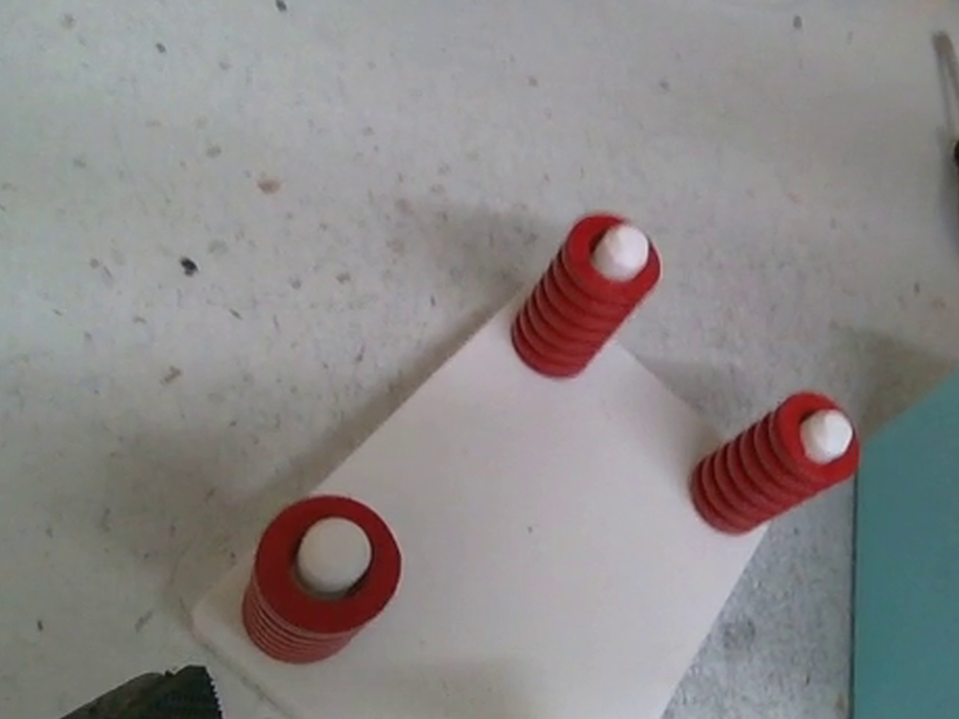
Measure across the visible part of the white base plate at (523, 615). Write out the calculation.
Real size ≈ 12.0 cm
Edges: (356, 448), (665, 707)
Size in pixels = √((665 − 356)² + (707 − 448)²) = 403 px
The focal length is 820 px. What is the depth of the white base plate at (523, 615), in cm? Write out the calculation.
Depth = focal length × real size ÷ size in pixels = 820 × 12.0 ÷ 403 = 24.4 cm
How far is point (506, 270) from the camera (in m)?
0.302
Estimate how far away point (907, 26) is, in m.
0.511
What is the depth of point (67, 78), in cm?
25.9
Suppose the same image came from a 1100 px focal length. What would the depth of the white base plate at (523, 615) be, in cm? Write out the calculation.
Depth = focal length × real size ÷ size in pixels = 1100 × 12.0 ÷ 403 = 32.8 cm
